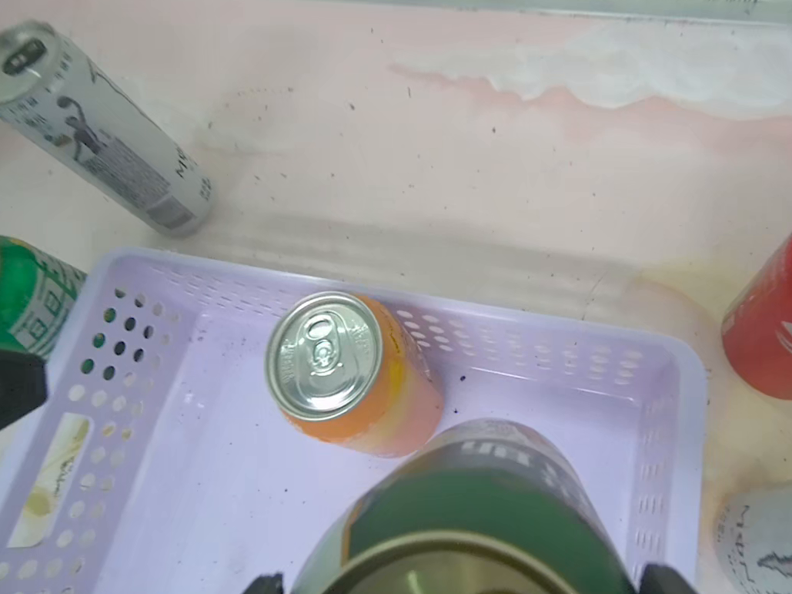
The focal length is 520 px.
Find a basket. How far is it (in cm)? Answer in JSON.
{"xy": [161, 492], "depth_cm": 33.8}
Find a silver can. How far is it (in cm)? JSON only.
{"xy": [38, 81], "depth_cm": 27.6}
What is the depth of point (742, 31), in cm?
38.6
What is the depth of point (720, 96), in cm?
37.0
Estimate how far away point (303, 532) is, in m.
0.313
